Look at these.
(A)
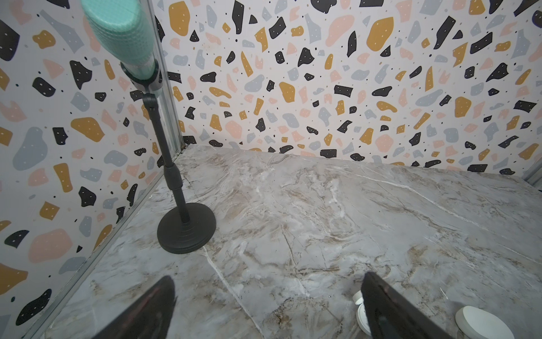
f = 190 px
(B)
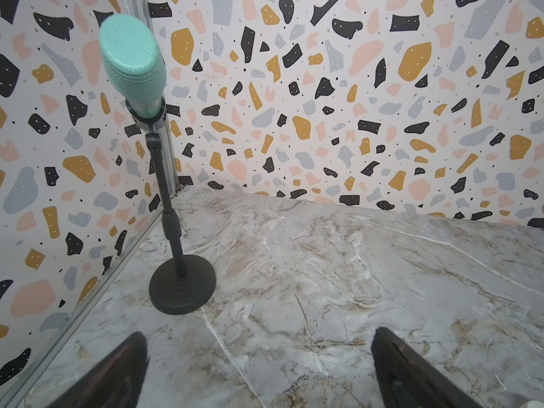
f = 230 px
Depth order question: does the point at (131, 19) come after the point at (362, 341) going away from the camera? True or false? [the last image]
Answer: False.
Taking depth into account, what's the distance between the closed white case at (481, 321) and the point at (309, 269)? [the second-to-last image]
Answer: Around 0.253 metres, point to point.
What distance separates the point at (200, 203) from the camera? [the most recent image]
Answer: About 0.607 metres from the camera.
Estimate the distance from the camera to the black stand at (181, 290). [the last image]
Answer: It's roughly 0.370 metres from the lens.
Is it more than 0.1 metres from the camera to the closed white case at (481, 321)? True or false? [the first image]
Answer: True.
